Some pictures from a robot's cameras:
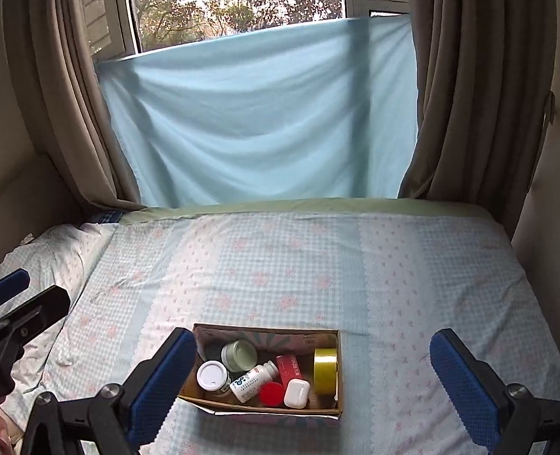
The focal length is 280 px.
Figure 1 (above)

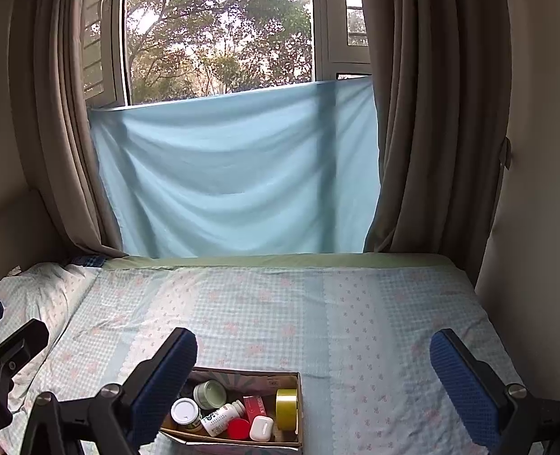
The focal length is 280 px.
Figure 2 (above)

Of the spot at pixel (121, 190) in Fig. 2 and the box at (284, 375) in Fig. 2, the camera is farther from the spot at pixel (121, 190) in Fig. 2.
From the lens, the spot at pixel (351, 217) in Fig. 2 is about 1186 millimeters away.
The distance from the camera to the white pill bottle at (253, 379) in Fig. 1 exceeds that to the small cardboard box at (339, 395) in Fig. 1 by 91 millimeters.
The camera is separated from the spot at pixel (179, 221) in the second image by 1279 millimeters.
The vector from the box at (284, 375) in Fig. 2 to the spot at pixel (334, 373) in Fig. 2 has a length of 152 millimeters.
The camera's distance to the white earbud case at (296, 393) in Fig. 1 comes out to 451 millimeters.
